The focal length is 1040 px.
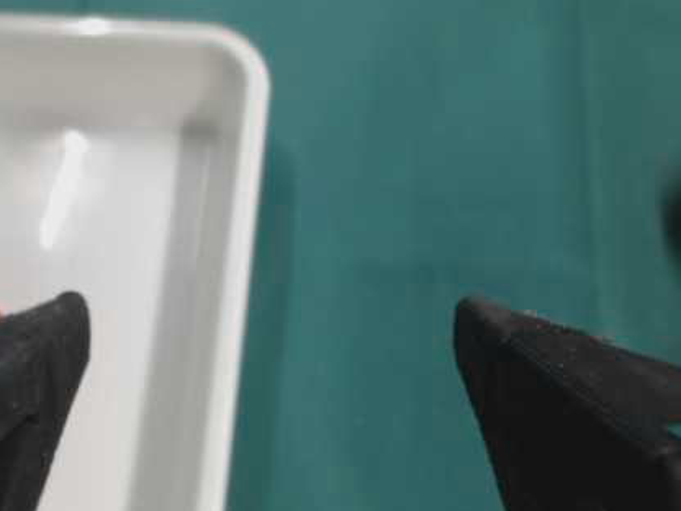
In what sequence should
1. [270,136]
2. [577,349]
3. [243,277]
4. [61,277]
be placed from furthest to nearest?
[270,136] → [61,277] → [243,277] → [577,349]

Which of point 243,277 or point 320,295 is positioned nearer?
point 243,277

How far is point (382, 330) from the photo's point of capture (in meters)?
0.434

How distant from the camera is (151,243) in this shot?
448 mm

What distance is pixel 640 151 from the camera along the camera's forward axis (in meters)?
0.478

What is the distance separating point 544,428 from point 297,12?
0.409m

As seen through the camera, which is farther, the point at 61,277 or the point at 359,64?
the point at 359,64

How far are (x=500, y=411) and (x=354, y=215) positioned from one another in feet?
1.037

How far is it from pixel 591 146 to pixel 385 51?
10.5cm

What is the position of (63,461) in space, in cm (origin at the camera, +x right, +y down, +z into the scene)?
(-10.9, 8.1, 40.2)

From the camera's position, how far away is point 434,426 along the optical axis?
0.415m

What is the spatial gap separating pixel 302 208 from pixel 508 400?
1.059 ft

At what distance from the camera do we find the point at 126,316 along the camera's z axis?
432mm

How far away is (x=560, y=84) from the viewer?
0.494 meters

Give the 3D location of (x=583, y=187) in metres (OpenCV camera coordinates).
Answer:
(0.107, -0.030, 0.469)

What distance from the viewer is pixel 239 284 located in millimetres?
398

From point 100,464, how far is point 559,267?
0.207m

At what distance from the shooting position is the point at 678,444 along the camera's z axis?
9.9cm

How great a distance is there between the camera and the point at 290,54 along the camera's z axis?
1.629 ft

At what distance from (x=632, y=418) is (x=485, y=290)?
339 mm

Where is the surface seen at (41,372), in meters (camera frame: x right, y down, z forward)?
(-0.041, 0.016, 0.141)

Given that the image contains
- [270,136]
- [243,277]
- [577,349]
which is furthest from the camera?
[270,136]
